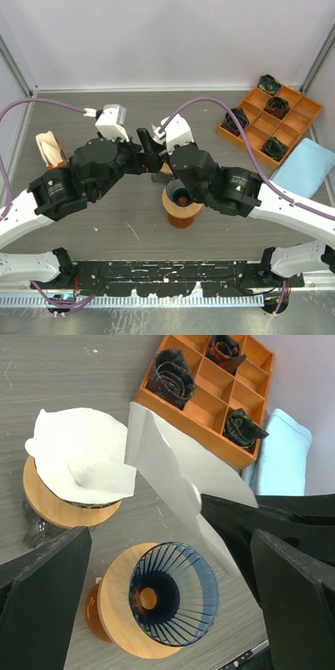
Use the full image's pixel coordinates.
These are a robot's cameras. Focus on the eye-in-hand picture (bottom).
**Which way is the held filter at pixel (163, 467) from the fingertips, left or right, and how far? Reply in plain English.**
3 mm to the left to line up with the held filter at pixel (163, 467).

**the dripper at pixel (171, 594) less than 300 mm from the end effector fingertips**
Yes

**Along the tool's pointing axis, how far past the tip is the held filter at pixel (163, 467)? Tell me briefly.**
40 mm from the fingertips.

